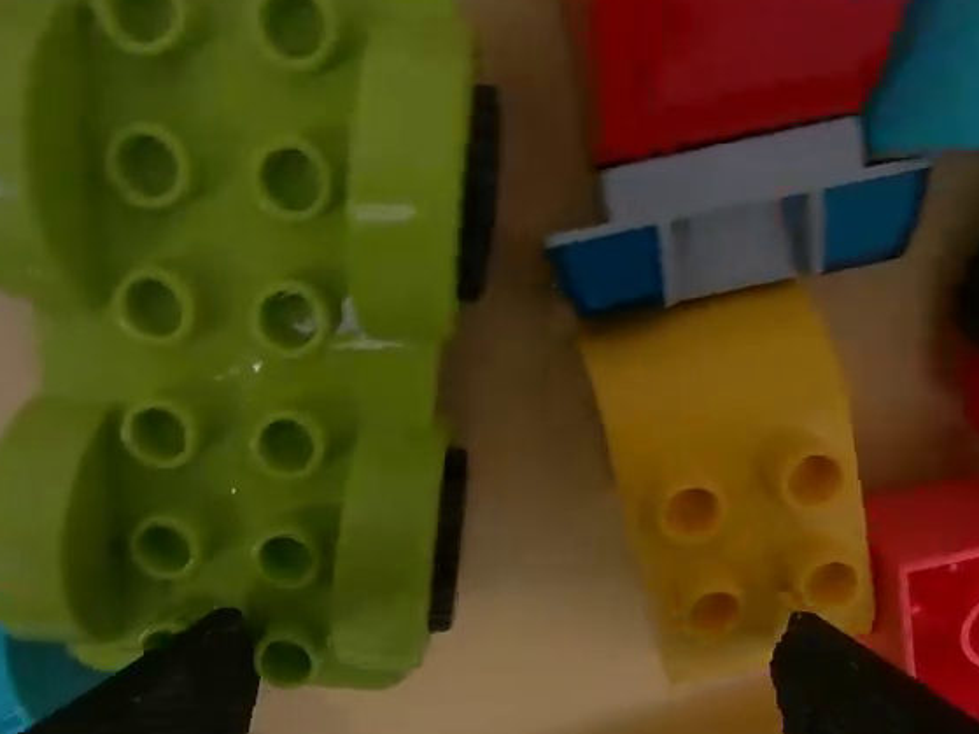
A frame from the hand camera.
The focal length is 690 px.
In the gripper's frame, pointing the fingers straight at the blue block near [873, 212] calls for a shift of 0.05 m to the right and 0.06 m up.
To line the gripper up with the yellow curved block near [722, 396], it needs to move 0.03 m to the right.
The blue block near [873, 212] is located 0.07 m from the end effector's fingertips.
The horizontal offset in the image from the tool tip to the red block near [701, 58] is 0.02 m to the right.
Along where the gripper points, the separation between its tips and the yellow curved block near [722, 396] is 0.01 m.
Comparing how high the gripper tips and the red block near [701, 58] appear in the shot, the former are lower.
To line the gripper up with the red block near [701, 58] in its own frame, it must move 0.07 m up.
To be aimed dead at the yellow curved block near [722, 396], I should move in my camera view up.
